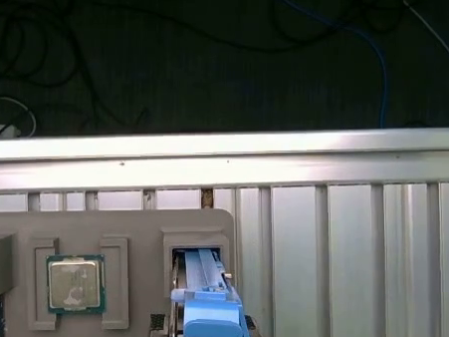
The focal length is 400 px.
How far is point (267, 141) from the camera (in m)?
0.274
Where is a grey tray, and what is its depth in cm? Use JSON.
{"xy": [128, 226], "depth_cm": 26.4}
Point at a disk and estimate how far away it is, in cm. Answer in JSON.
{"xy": [204, 318], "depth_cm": 12.3}
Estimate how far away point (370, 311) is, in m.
0.276
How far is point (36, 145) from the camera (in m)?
0.271
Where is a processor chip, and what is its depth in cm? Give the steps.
Pixel: (75, 285)
Opposite edges: (47, 285), (104, 283)
Apparent size = √((104 − 47)² + (285 − 283)²) = 57 px
Real size ≈ 3.7 cm
Depth = focal length × real size / apparent size = 400 × 3.7 / 57 = 26.0 cm
